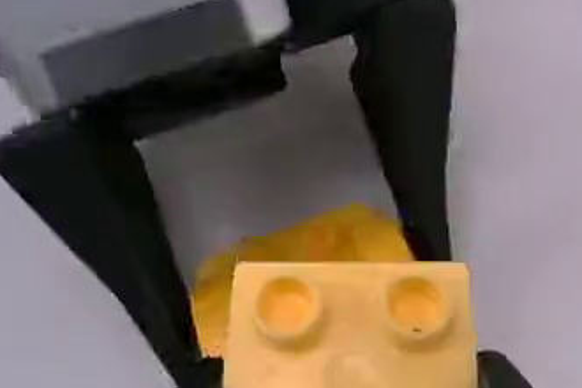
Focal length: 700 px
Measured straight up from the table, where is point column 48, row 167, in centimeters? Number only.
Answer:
6.7
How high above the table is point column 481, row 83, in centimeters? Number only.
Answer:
0.0
